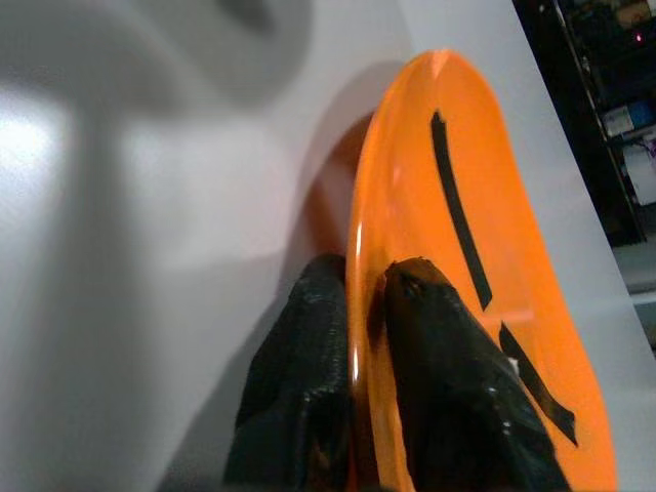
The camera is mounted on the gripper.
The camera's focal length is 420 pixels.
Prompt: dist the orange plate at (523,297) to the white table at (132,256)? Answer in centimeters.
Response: 17.8

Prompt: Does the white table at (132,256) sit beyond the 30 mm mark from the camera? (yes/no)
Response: yes

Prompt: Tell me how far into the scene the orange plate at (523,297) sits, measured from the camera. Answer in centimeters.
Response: 19.7

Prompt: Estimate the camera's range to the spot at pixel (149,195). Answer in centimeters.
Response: 7.9

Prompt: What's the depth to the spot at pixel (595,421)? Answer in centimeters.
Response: 19.4

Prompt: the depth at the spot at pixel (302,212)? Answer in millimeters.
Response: 108

